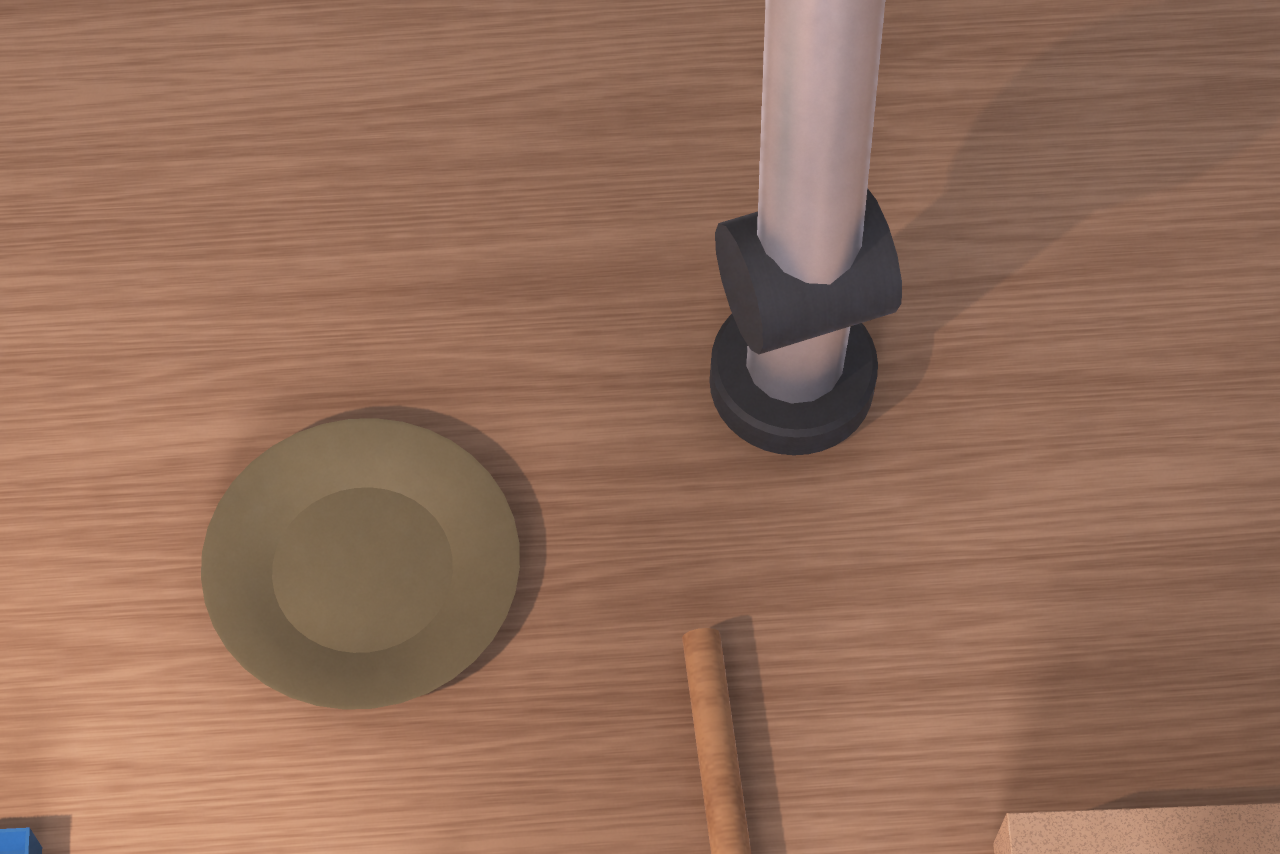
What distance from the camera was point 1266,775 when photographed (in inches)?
64.47

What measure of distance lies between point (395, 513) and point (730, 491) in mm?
226

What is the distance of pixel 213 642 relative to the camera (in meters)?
1.67

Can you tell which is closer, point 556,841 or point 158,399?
point 556,841

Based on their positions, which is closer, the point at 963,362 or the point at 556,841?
the point at 556,841

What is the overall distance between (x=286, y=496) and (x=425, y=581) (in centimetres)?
11.2

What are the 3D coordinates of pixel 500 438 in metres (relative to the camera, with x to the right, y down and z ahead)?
(-0.095, 0.008, 1.741)

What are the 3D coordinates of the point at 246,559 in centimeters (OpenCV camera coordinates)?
(-26.0, 8.8, 168.6)

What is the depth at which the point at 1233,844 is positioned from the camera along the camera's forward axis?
61.07 inches

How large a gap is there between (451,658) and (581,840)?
5.72 inches

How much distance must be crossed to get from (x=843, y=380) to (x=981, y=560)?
152mm

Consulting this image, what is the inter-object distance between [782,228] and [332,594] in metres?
0.40

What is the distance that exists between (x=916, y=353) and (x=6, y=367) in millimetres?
630

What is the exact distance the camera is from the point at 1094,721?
1.65 metres

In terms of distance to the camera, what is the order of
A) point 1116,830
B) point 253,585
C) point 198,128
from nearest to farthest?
point 1116,830 < point 253,585 < point 198,128

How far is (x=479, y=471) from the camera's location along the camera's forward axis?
5.606ft

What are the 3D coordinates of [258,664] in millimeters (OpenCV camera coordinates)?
(-246, 153, 1646)

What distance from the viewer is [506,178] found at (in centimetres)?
183.6

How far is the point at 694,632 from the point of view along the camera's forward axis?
1.65 meters

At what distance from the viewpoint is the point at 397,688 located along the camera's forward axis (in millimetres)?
1641

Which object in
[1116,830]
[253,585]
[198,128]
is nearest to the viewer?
[1116,830]

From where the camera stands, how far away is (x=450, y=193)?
1829 millimetres

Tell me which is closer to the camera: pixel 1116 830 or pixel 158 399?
pixel 1116 830
